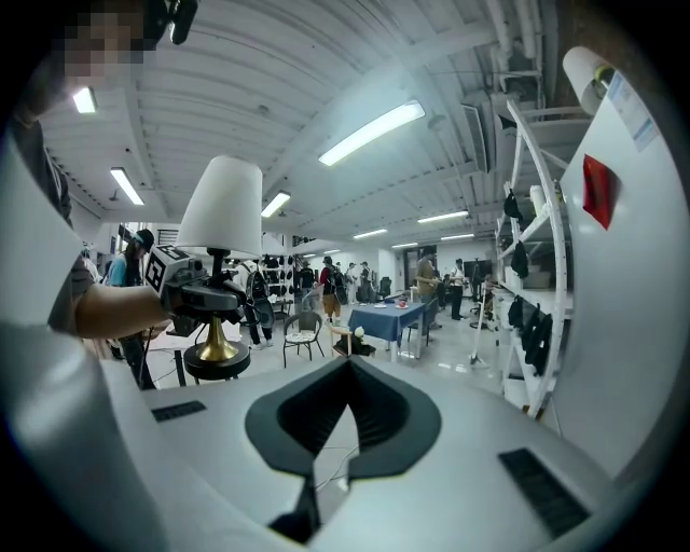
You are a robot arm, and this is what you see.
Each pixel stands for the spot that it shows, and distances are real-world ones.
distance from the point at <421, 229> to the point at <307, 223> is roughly 307.9 centimetres
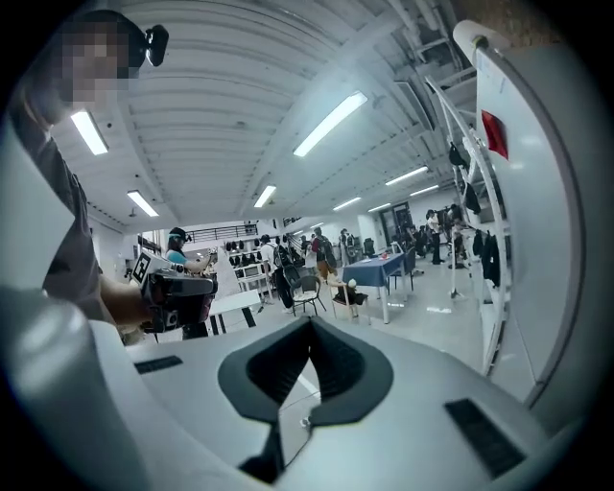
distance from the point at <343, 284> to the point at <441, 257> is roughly 403.6 centimetres
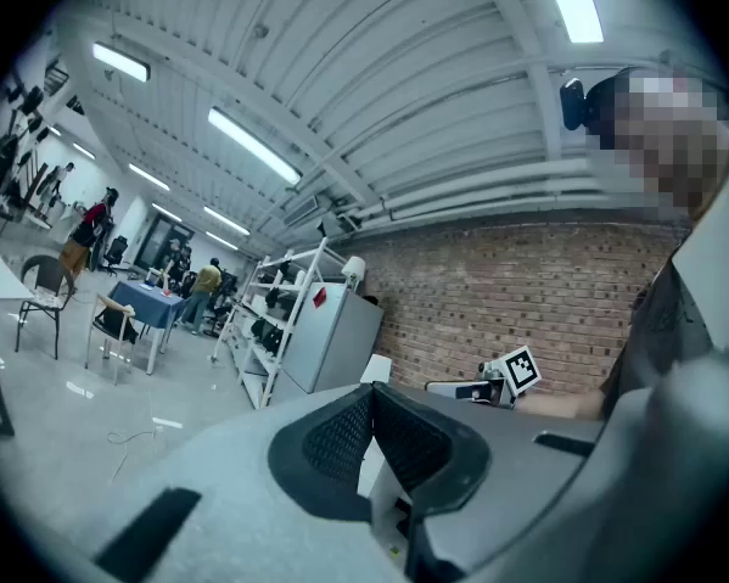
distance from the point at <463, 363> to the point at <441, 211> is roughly 136.3 centimetres
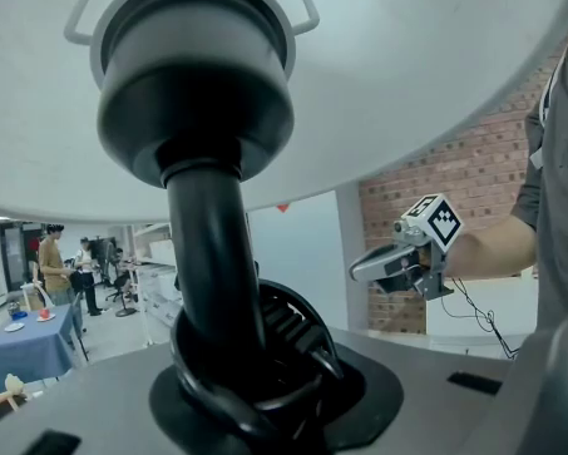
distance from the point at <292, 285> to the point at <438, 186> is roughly 106.7 centimetres
